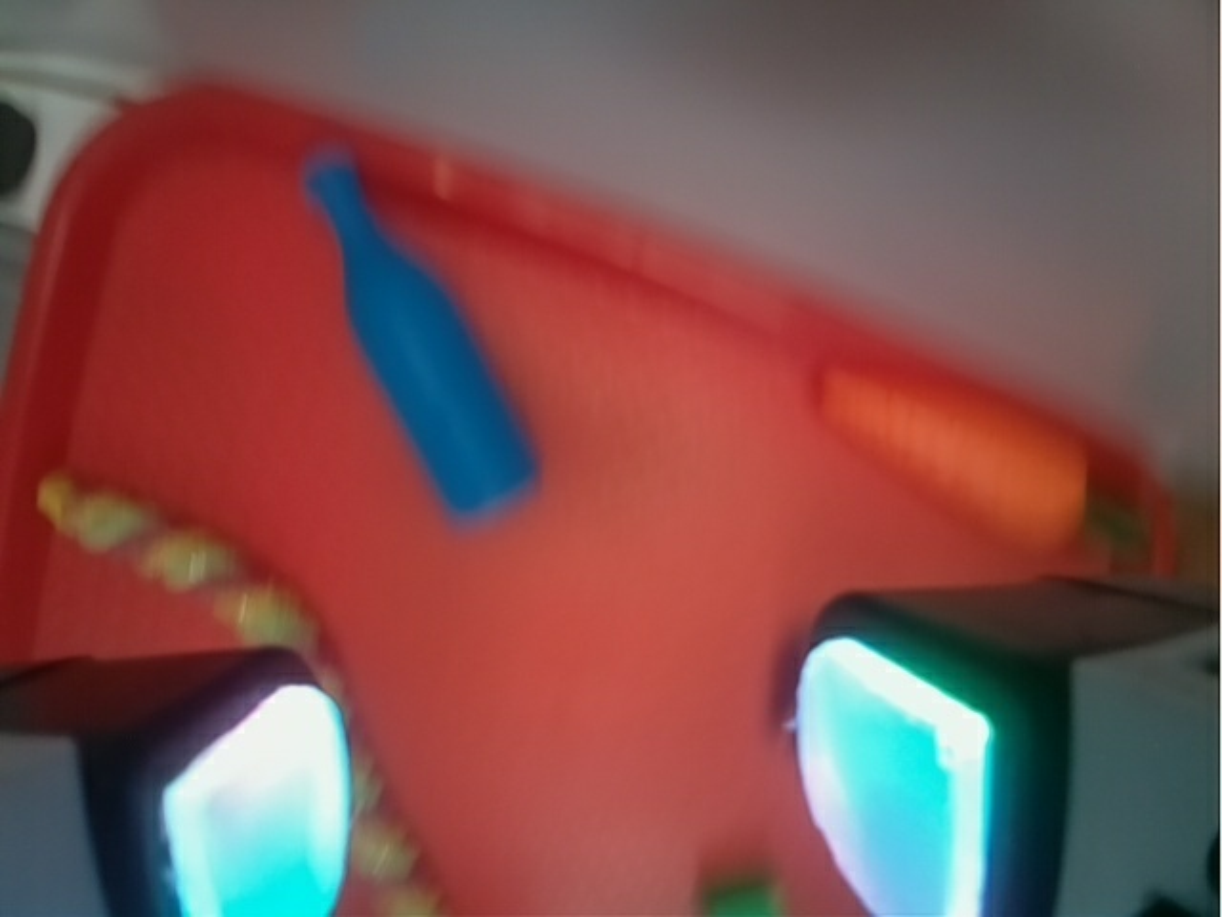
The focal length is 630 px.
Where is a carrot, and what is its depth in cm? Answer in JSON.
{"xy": [1012, 472], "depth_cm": 18.8}
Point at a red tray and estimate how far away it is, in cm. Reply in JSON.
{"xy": [566, 669], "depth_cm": 21.0}
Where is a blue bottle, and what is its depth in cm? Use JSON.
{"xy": [422, 352], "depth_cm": 17.1}
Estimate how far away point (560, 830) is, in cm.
22.1
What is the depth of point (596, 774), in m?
0.218
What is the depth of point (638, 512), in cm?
20.3
